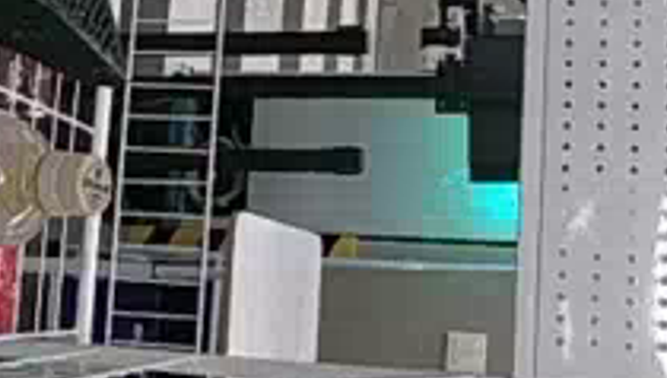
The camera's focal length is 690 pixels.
Depth to the point at <230, 316>, please. In m, please. A rough figure will do. Leave out the unit.
1.2
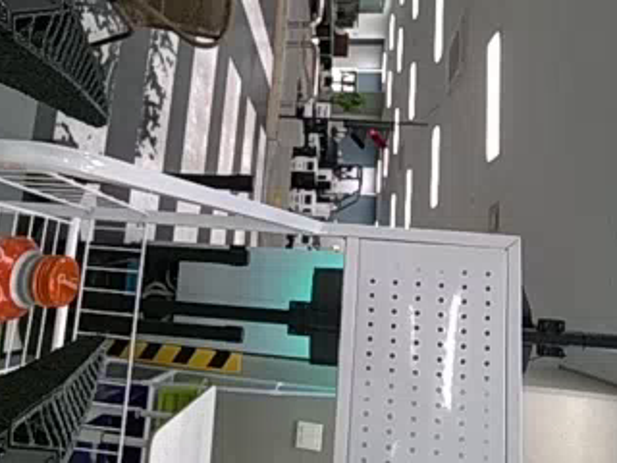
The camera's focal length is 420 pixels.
Depth to the point at <610, 213>, please. In m, please. A rough figure will do. Leave out the unit.
2.5
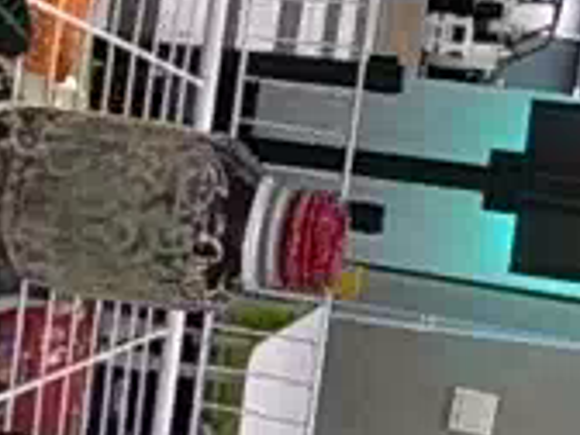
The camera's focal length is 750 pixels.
Depth to the point at <526, 357>, please. In m, please. A rough figure will do. Leave out the unit.
2.0
